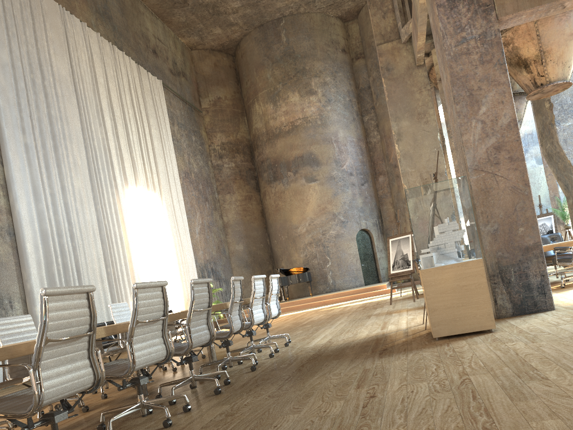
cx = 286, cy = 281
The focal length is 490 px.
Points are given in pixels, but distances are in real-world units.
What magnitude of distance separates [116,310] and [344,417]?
14.5 ft

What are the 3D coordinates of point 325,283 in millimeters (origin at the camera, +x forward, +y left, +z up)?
(19642, -1553, -82)

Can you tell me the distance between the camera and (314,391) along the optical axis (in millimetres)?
3640

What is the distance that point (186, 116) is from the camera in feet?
62.6

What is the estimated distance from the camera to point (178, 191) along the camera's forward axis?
16645 mm

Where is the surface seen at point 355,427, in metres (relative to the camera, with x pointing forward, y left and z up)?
(2.59, -0.36, -0.77)

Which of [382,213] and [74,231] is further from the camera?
[382,213]

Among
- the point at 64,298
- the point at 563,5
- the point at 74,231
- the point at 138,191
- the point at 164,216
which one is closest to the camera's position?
the point at 64,298

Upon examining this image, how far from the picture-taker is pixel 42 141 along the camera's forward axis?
10547mm

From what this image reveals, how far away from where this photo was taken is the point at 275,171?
20.4m

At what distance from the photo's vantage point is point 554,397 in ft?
8.08

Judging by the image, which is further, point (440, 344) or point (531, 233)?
point (531, 233)

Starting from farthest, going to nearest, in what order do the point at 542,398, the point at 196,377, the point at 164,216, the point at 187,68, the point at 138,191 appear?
the point at 187,68
the point at 164,216
the point at 138,191
the point at 196,377
the point at 542,398

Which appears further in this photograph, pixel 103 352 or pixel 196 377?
pixel 103 352

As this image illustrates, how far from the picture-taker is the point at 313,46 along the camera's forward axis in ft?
64.9

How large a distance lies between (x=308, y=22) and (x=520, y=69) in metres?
12.5

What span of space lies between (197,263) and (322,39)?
10.6 m

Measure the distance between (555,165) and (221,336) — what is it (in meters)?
10.6

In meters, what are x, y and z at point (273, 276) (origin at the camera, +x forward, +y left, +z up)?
(6.89, 0.18, 0.07)

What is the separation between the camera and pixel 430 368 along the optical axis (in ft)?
12.1

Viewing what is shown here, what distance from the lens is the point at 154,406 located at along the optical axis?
3.49m

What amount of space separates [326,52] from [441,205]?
37284 millimetres

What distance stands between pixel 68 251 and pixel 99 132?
12.1 feet
